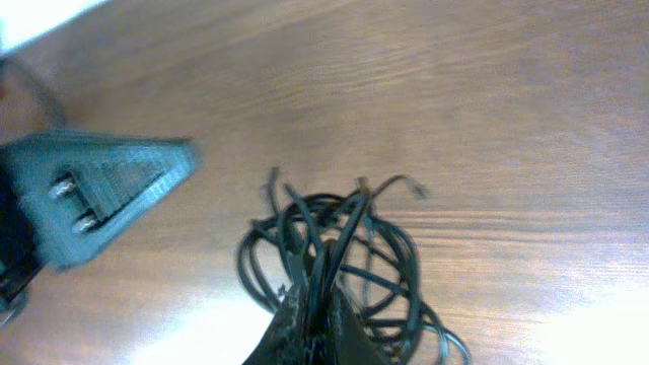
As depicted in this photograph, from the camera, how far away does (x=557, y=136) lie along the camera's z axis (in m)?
0.29

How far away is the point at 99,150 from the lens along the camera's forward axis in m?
0.16

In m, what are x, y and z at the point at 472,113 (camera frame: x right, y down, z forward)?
(0.146, -0.066, 0.317)

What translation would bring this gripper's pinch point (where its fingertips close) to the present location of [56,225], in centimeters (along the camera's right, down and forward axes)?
(-12.9, -1.3, 6.4)

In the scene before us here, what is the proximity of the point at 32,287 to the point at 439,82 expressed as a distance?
2.721 feet

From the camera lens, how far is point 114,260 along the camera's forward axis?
1.787ft

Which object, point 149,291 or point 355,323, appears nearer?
point 355,323

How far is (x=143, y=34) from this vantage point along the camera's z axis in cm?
52.3

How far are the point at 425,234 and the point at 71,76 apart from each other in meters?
0.68

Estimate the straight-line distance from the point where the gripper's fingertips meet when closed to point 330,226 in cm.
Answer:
28.0

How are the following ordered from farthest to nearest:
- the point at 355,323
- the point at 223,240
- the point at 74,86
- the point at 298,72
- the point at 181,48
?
1. the point at 74,86
2. the point at 181,48
3. the point at 223,240
4. the point at 298,72
5. the point at 355,323

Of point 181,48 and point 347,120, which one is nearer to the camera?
point 347,120

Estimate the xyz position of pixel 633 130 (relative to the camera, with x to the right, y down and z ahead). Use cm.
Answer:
(25.4, -4.2, 26.6)

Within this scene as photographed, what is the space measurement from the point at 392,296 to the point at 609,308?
18.0cm

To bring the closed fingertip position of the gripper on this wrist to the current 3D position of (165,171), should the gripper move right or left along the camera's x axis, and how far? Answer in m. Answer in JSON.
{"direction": "left", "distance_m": 0.085}

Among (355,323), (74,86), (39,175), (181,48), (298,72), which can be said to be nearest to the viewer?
(355,323)

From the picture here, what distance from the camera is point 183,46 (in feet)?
1.59

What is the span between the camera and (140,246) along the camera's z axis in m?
0.52

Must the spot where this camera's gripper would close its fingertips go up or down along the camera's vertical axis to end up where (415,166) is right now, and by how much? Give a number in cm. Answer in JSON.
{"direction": "up", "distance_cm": 5.0}

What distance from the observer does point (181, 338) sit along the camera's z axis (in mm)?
478

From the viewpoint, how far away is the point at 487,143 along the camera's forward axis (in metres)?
0.31

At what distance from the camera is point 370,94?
0.36 meters

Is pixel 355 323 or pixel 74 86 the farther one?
pixel 74 86

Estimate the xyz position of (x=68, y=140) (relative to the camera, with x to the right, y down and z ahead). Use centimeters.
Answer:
(-12.7, -2.1, 16.3)

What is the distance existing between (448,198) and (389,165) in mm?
68

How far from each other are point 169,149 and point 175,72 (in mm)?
371

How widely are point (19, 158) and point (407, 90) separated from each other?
12.27 inches
